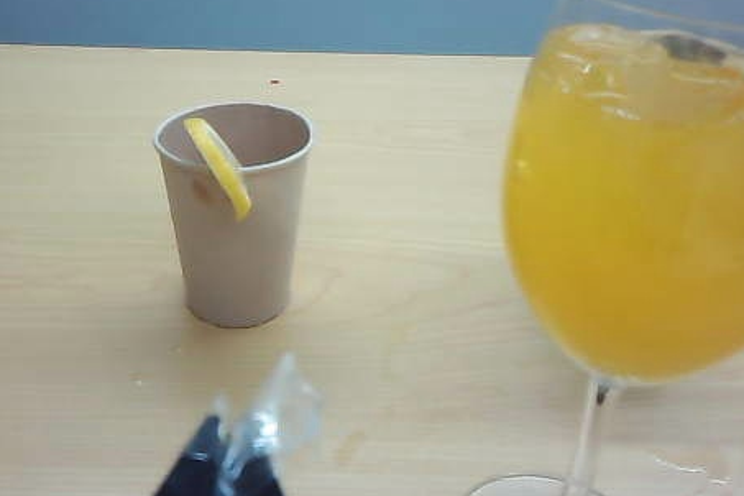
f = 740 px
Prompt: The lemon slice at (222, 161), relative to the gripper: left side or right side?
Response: Left!

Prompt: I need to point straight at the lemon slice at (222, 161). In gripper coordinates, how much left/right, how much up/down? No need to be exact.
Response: 2 centimeters to the left; 6 centimeters down.

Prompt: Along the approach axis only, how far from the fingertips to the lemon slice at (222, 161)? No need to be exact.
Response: Approx. 18 centimeters.

